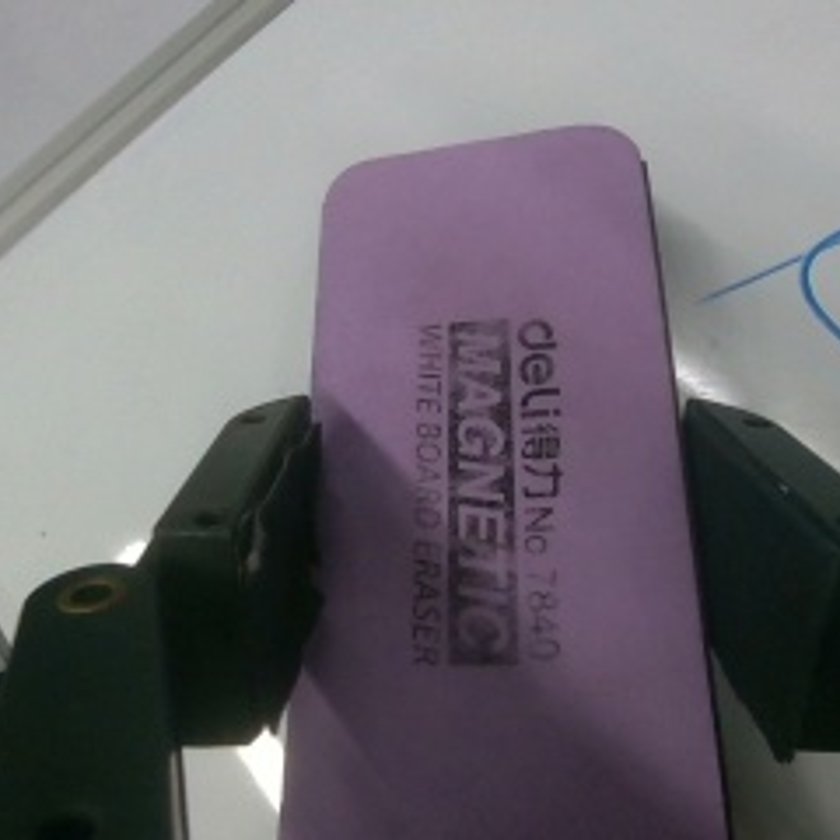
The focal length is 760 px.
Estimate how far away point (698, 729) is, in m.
0.073
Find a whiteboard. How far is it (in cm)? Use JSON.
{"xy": [820, 113], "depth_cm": 14.0}
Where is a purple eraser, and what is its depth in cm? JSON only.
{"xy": [505, 705], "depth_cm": 7.7}
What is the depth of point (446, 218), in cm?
9.9
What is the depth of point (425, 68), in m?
0.168
